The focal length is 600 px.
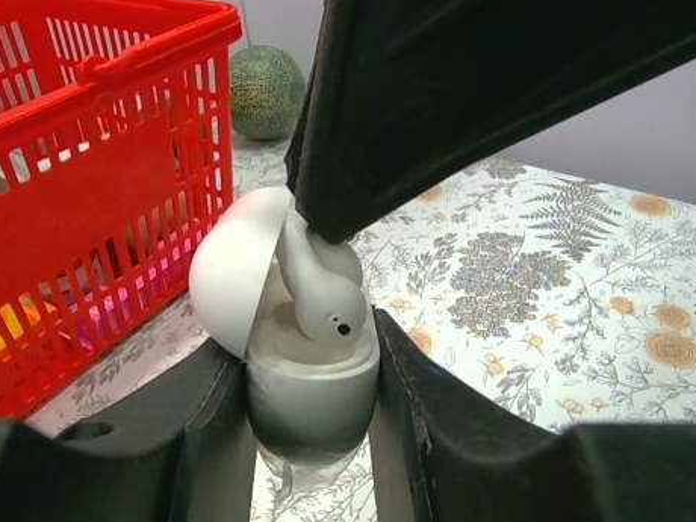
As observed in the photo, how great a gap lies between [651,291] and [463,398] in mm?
515

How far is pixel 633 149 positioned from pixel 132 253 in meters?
0.562

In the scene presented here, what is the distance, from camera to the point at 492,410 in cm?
8.4

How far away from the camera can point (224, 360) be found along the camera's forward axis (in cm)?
10.3

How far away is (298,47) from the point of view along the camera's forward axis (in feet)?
2.856

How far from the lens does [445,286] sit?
0.555m

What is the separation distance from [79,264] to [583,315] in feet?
1.357

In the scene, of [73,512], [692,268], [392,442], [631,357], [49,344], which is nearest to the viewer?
[73,512]

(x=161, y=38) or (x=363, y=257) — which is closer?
(x=161, y=38)

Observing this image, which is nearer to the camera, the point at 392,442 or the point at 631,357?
the point at 392,442

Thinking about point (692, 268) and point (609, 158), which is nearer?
point (692, 268)

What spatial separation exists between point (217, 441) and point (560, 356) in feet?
1.503

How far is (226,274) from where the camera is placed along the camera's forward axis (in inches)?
3.88

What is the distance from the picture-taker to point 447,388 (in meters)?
0.093

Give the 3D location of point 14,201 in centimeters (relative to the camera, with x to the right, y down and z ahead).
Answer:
(-21.1, -3.7, 36.3)

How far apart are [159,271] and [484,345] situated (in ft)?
0.931

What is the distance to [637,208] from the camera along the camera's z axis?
25.27 inches

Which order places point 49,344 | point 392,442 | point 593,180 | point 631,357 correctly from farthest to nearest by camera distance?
point 593,180 > point 631,357 > point 49,344 > point 392,442

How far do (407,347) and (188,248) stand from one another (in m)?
0.452

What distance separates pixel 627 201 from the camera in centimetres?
65.1

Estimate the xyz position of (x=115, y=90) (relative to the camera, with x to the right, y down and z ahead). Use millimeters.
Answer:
(-155, -114, 384)

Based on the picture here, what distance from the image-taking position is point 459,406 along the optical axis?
8.6 cm

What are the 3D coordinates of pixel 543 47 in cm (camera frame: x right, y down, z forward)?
(2.9, -3.2, 8.9)
